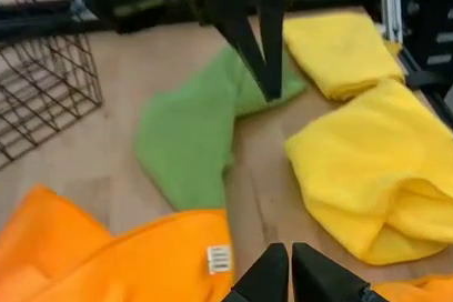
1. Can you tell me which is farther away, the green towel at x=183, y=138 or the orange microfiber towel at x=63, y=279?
I'd go with the green towel.
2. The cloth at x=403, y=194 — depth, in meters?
It's 0.301 m away.
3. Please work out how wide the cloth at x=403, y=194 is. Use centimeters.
Looks like 15.6 cm.
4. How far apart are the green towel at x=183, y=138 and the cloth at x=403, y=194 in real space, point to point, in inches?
Roughly 8.1 in.
